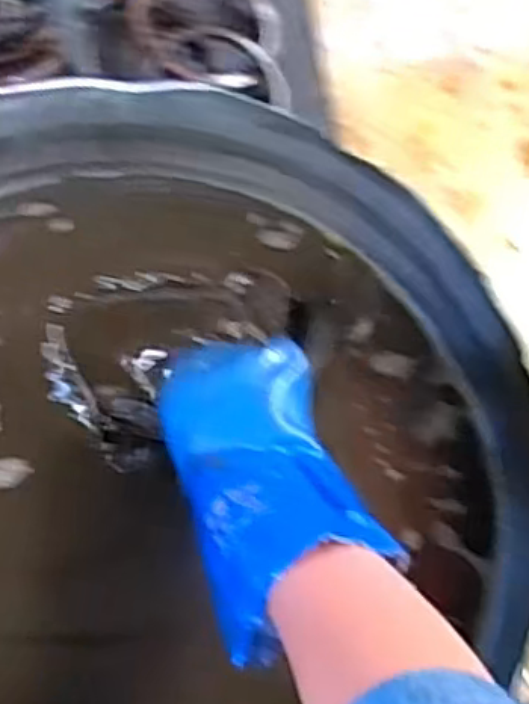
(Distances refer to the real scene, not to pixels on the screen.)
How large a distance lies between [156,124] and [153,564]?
1.084 feet

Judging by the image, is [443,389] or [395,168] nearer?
[443,389]

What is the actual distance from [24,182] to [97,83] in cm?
9.4

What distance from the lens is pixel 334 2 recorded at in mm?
1232

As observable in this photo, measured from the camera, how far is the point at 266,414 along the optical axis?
1.599 feet

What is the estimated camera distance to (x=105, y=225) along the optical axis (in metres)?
0.687

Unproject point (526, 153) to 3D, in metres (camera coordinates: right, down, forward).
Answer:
(0.311, -0.230, 1.150)

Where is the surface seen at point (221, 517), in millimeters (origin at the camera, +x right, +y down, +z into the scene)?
(-22, 85, 432)

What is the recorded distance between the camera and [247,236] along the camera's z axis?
69.7cm

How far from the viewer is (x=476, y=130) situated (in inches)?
45.95

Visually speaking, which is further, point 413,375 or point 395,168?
point 395,168

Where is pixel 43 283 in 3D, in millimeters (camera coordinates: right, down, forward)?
(-169, -50, 655)

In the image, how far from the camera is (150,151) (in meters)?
0.687

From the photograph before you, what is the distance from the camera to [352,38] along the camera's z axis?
1.207m

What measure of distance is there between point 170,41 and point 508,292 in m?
0.511

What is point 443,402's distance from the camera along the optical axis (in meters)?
0.636

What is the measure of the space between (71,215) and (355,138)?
21.40 inches

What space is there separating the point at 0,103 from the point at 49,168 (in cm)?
6.6

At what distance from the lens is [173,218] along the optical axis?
70.0cm

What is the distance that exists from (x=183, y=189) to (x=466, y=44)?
2.134 ft
